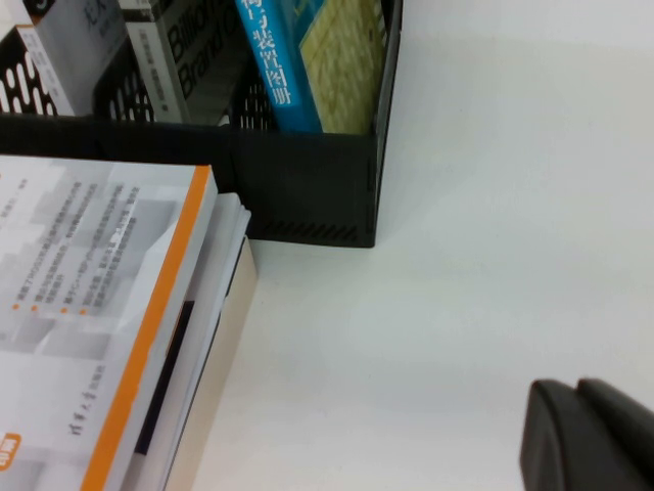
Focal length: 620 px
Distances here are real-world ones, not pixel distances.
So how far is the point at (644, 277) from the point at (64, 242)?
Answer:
That's roughly 12.8 inches.
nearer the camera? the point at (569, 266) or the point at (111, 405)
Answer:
The point at (111, 405) is nearer.
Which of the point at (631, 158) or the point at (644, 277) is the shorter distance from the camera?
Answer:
That's the point at (644, 277).
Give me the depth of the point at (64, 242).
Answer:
Maybe 11.6 inches.
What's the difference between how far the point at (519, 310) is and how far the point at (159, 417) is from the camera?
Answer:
About 3.4 inches.
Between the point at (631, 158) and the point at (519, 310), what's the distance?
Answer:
Close to 6.5 inches.
